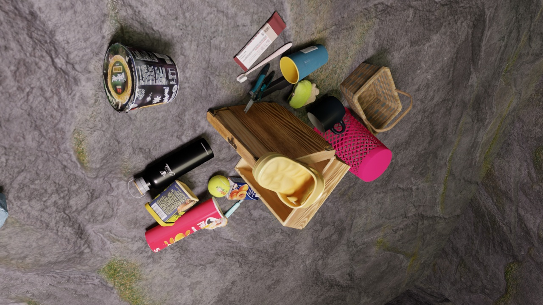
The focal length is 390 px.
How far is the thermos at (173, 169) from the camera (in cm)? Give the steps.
Opposite edges: (136, 188), (209, 144)
Physical span across the view ≈ 22.2 cm
Span in the image = √((209 − 136)² + (188 − 144)²) = 85 px
Distance = focal length × physical span ÷ span in the image = 390 × 22.2 ÷ 85 = 101.9 cm
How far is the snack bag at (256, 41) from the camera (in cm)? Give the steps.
Opposite edges: (281, 18), (238, 65)
Physical span across the view ≈ 16.2 cm
Span in the image = √((281 − 238)² + (65 − 18)²) = 64 px
Distance = focal length × physical span ÷ span in the image = 390 × 16.2 ÷ 64 = 98.7 cm
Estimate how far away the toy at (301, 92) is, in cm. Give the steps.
Opposite edges: (308, 80), (294, 108)
Physical span across the view ≈ 9.3 cm
Span in the image = √((308 − 294)² + (108 − 80)²) = 31 px
Distance = focal length × physical span ÷ span in the image = 390 × 9.3 ÷ 31 = 117.0 cm
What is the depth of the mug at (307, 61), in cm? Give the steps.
Opposite edges: (281, 72), (328, 53)
Physical span across the view ≈ 13.9 cm
Span in the image = √((328 − 281)² + (72 − 53)²) = 51 px
Distance = focal length × physical span ÷ span in the image = 390 × 13.9 ÷ 51 = 106.3 cm
